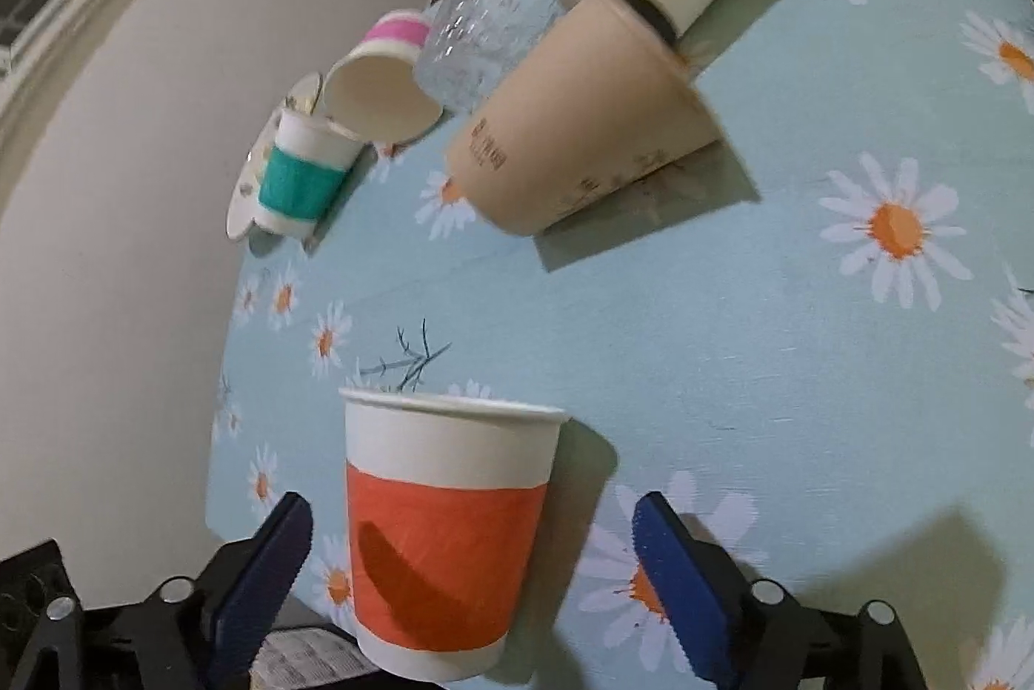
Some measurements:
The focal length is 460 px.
The orange-and-white paper cup at <446, 478> is approximately 5.7 cm in width.
